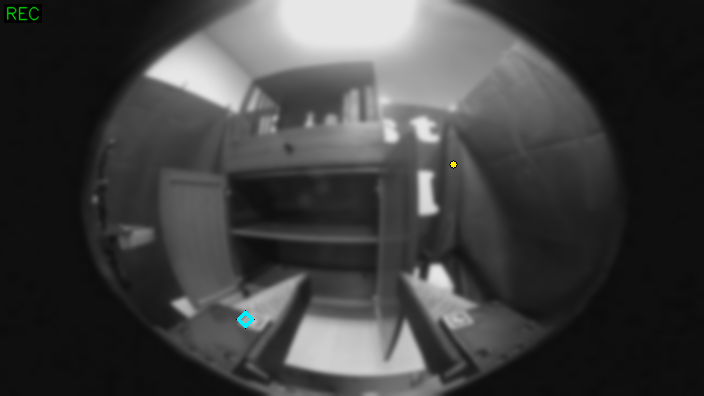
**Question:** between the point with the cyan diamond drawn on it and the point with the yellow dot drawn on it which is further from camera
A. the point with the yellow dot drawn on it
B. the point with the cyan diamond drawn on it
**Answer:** A

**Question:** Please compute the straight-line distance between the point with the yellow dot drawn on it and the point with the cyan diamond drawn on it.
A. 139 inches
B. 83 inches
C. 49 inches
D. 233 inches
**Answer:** C

